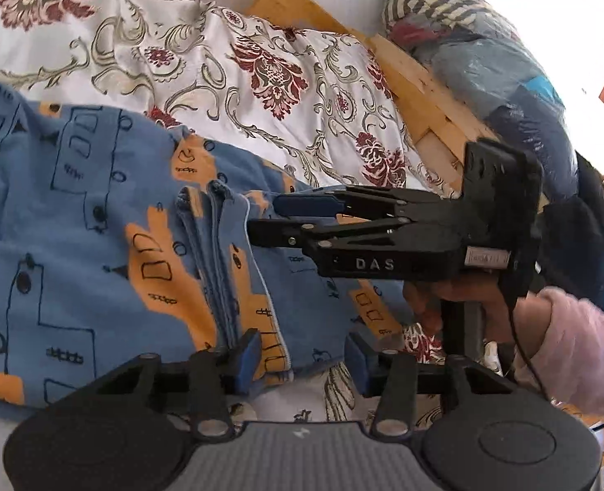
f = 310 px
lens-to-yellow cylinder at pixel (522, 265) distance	No yellow cylinder in this image
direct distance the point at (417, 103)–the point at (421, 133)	3.4 inches
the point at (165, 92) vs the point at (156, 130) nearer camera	The point at (156, 130)
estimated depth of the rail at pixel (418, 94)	26.8 inches
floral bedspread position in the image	(258, 69)
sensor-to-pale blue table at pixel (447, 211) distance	Not in this picture
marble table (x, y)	Not in frame
